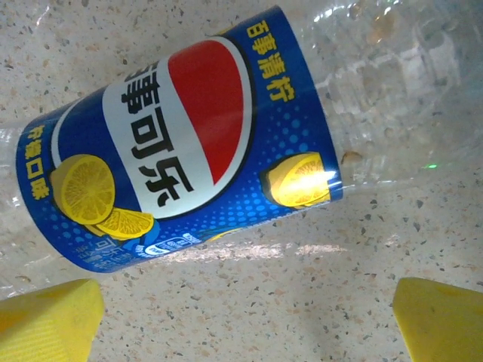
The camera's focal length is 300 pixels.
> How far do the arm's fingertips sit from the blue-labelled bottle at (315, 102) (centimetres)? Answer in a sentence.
From the fingertips, the distance to the blue-labelled bottle at (315, 102) comes to 6cm.
